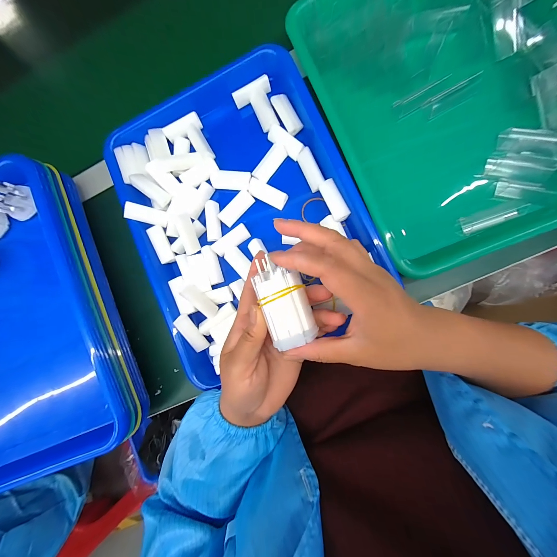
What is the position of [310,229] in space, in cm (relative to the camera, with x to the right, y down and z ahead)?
(2.4, -3.6, 17.5)

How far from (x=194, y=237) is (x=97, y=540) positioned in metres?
1.115

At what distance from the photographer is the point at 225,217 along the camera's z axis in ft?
0.912

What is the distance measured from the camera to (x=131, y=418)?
246 millimetres

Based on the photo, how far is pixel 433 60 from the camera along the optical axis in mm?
251

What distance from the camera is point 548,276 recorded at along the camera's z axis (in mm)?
588

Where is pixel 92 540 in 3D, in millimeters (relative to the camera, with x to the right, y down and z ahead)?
(-586, 825, 740)

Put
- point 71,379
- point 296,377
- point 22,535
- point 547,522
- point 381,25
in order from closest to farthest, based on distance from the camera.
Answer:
point 547,522 < point 296,377 < point 381,25 < point 71,379 < point 22,535

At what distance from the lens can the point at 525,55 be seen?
9.26 inches

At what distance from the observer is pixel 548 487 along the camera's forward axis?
135 millimetres

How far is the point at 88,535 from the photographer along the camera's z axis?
741mm

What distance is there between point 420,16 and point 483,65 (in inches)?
3.28

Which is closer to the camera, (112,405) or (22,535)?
(112,405)

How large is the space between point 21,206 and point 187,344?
0.245 meters

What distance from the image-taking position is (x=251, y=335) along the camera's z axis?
193 mm

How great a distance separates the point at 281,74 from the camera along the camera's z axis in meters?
0.266

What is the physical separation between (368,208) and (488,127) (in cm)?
15.5

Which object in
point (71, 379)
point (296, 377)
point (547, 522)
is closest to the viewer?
point (547, 522)

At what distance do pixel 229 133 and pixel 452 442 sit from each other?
388 millimetres

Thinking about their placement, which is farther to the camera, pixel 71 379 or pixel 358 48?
pixel 71 379

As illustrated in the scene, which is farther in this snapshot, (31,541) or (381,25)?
(31,541)

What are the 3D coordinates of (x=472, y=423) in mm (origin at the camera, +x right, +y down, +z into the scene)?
(145, 108, 176)

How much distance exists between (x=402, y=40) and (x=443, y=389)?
13.88 inches
